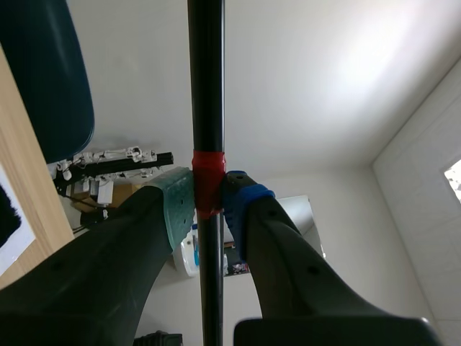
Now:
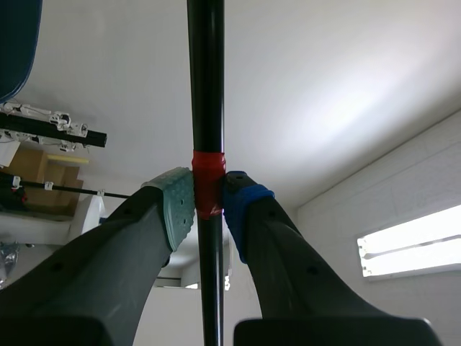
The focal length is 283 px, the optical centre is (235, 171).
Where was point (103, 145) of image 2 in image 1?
[172, 162]
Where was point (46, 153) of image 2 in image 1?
[134, 184]
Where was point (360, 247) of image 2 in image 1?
[450, 180]
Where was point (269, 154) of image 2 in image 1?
[318, 119]
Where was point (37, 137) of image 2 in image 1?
[122, 173]
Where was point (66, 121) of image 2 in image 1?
[138, 152]
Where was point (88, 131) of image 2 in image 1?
[157, 155]
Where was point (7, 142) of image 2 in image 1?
[104, 184]
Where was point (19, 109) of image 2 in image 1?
[103, 155]
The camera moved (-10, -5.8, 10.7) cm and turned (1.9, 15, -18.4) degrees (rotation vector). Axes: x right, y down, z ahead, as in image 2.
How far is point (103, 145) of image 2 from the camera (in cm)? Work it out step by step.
Match in image 1: (172, 162)
Lens distortion: small
Corrected for the turn = (172, 162) rotated by (-1.9, -15, 18.4) degrees = (94, 137)
Parallax in x = 94 - 103 = -9 px, too small to triangulate
Estimated depth ≈ 157.1 cm
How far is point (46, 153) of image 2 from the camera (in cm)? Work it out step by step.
Match in image 1: (134, 184)
Lens distortion: small
Corrected for the turn = (134, 184) rotated by (-1.9, -15, 18.4) degrees = (40, 146)
Parallax in y = 146 - 153 = -7 px, too small to triangulate
Estimated depth ≈ 195.0 cm
